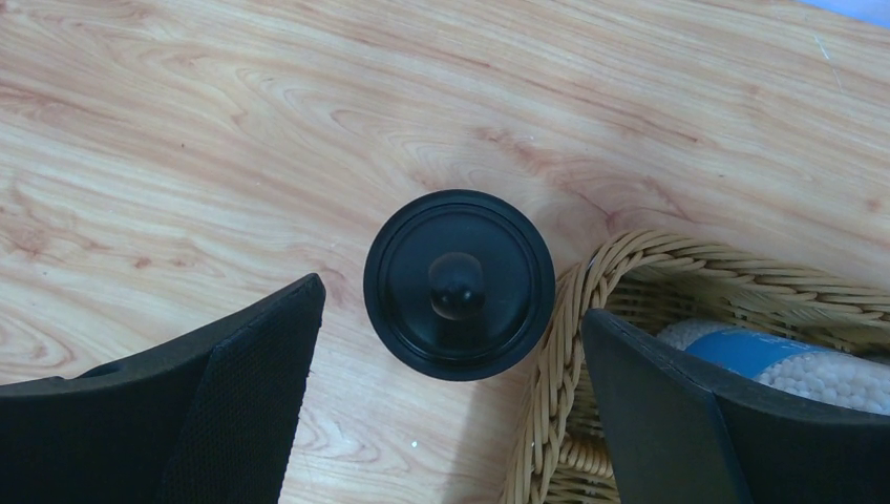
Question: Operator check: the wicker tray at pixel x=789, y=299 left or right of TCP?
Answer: right

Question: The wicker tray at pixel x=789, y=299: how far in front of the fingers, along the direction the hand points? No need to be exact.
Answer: roughly 0.03 meters

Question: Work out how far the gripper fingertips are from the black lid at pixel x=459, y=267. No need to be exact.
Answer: roughly 0.02 meters

